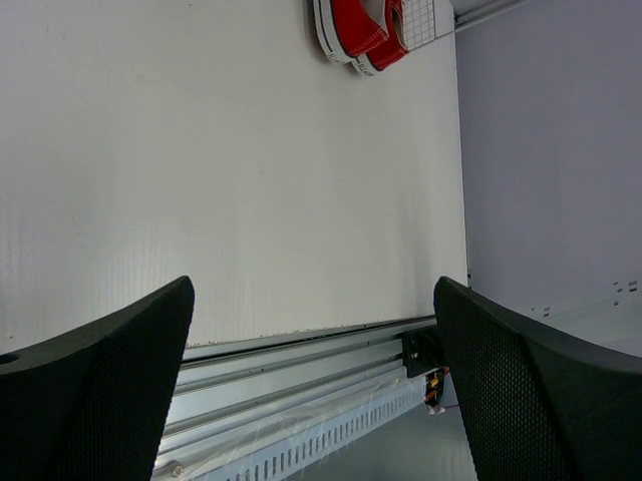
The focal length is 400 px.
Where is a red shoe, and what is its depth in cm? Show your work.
Pixel: (348, 30)
Edges: (317, 31), (386, 31)
Size in pixels = 386 − 317 = 69 px
Real size ≈ 8.1 cm
Depth = focal length × real size / size in pixels = 400 × 8.1 / 69 = 47.0 cm
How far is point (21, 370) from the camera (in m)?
0.069
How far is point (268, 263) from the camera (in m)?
0.407
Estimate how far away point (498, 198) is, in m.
0.918
